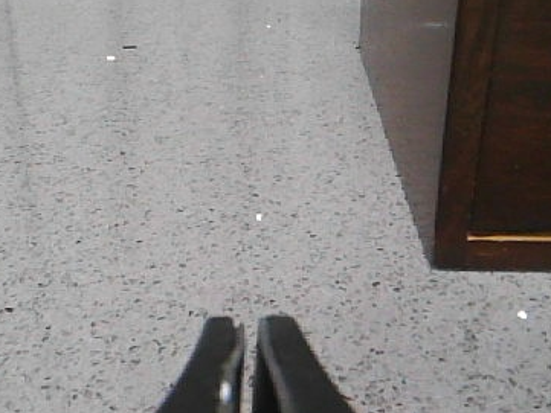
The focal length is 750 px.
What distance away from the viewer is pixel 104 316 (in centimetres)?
24.3

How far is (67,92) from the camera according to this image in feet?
1.324

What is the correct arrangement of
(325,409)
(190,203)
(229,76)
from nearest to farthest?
(325,409) → (190,203) → (229,76)

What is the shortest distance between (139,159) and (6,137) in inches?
2.80

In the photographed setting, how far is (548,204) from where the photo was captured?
246 millimetres

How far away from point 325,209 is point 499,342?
0.294 ft

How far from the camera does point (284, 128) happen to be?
1.197 ft

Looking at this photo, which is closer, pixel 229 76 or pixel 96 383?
pixel 96 383

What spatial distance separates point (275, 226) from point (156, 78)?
0.170 metres

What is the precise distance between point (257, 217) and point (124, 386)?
0.318 feet

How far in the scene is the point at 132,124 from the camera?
36.9 cm

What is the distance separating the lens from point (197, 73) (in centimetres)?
42.8

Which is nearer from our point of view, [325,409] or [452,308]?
[325,409]

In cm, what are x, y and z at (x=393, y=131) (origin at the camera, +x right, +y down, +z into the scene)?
(5.3, -3.4, 33.8)

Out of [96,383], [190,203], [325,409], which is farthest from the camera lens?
[190,203]

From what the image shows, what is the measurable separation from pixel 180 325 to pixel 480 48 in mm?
125

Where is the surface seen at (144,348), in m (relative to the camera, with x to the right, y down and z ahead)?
(-0.040, 0.043, 0.231)

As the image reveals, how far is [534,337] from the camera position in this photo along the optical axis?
23.5cm

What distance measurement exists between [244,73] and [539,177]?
0.730 feet

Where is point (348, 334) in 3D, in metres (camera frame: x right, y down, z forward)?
(0.022, 0.039, 0.235)

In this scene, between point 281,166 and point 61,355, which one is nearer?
point 61,355

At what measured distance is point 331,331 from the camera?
236 mm

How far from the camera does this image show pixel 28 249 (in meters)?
0.275
